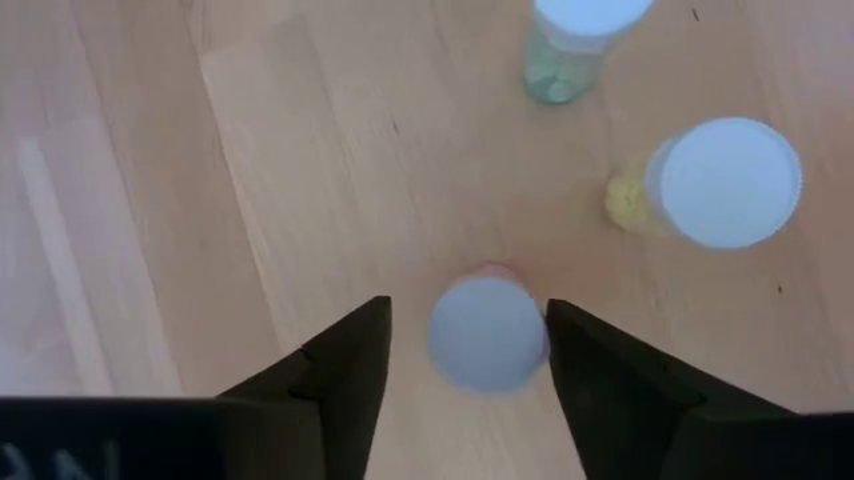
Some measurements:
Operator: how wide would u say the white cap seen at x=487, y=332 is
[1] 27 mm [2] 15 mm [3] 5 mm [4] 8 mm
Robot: 1
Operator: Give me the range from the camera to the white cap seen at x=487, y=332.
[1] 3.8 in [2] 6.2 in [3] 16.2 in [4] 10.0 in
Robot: 1
